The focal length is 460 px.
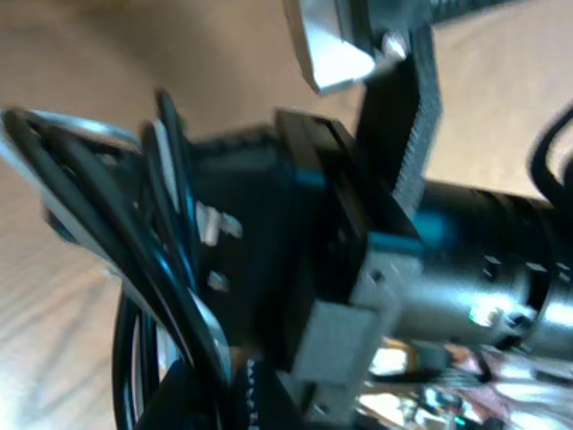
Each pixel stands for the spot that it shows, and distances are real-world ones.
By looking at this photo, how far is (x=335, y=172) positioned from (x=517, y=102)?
717 mm

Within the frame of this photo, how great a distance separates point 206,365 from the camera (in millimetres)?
85

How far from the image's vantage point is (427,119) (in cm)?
12.3

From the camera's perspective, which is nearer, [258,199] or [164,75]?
[258,199]

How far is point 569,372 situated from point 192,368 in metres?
0.141

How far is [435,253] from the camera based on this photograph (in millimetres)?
141

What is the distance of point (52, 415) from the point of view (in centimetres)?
30.1

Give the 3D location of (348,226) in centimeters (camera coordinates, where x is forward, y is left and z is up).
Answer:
(11.7, -1.5, -0.3)

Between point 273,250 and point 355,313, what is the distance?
1.17 inches

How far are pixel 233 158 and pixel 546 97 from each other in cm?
73.9

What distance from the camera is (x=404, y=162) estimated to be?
12.7cm

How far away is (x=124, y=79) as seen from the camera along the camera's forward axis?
1.148 feet

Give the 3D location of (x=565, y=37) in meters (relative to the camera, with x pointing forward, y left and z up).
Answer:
(0.688, -0.379, 0.244)

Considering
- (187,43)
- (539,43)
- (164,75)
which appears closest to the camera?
(164,75)

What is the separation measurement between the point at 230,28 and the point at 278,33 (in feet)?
0.344

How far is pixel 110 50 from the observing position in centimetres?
33.7

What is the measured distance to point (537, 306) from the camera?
0.477 ft

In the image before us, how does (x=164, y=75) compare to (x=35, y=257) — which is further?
(x=164, y=75)

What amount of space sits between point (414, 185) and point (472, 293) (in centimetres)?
4.0

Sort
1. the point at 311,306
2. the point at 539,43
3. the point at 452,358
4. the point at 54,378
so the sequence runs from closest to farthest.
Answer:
the point at 311,306, the point at 452,358, the point at 54,378, the point at 539,43

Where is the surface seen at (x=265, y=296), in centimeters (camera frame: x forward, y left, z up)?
(13.5, 0.7, -2.4)

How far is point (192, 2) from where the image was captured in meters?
0.421
